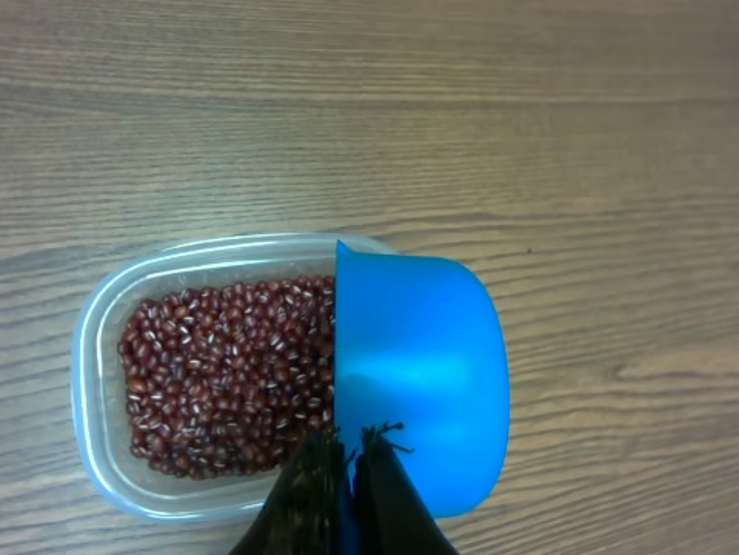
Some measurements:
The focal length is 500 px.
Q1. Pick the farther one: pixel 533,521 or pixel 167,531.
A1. Pixel 533,521.

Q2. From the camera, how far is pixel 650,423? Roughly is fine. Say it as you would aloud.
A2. Fourteen inches.

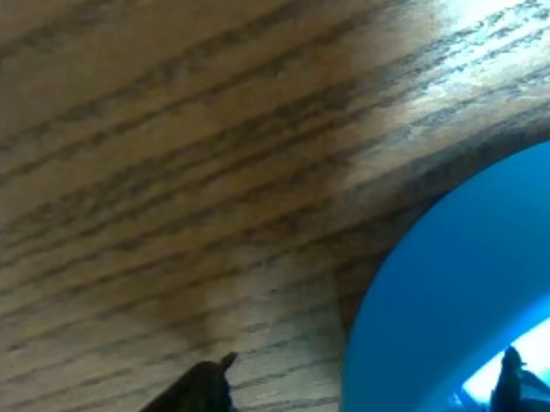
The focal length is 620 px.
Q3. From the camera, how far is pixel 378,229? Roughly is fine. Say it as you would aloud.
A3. Four inches.

